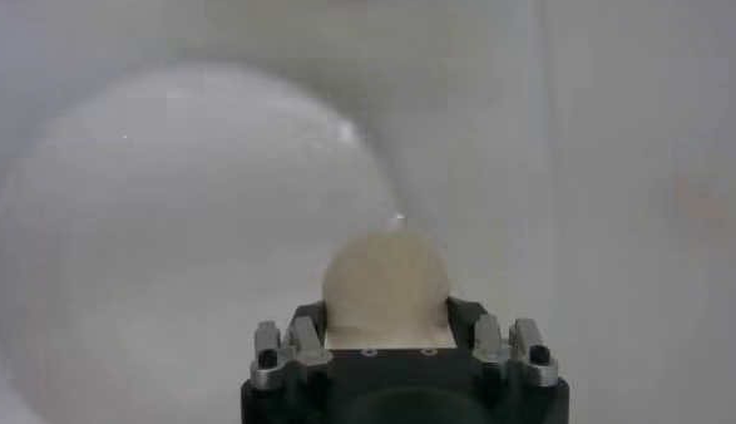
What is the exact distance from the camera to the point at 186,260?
0.328m

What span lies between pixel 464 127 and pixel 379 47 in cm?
11.9

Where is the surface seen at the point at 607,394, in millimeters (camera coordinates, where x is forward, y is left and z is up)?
(434, -256, -195)

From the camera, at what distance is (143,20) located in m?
0.331

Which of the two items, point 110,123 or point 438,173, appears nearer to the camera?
point 110,123

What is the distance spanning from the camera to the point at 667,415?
37.9 centimetres

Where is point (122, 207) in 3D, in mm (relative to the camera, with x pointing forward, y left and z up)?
(312, 186, 3)

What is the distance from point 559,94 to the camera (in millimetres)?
472

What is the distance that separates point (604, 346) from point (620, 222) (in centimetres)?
13.5

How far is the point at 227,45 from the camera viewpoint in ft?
1.158

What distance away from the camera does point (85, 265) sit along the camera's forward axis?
301mm

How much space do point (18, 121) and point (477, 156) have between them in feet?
1.290

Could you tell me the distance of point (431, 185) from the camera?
16.33 inches

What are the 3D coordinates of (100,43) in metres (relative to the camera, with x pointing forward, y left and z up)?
(0.320, 0.207, 0.131)

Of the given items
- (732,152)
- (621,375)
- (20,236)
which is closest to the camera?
(20,236)

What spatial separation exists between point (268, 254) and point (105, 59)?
198 mm

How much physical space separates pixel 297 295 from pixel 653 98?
37.2 centimetres

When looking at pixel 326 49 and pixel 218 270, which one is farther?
pixel 326 49

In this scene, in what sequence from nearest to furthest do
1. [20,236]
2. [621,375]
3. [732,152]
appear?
1. [20,236]
2. [732,152]
3. [621,375]

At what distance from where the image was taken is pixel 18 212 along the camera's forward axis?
28.0 centimetres

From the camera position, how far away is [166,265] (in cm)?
32.2

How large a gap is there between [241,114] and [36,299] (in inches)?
7.75

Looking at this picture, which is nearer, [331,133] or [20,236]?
[20,236]
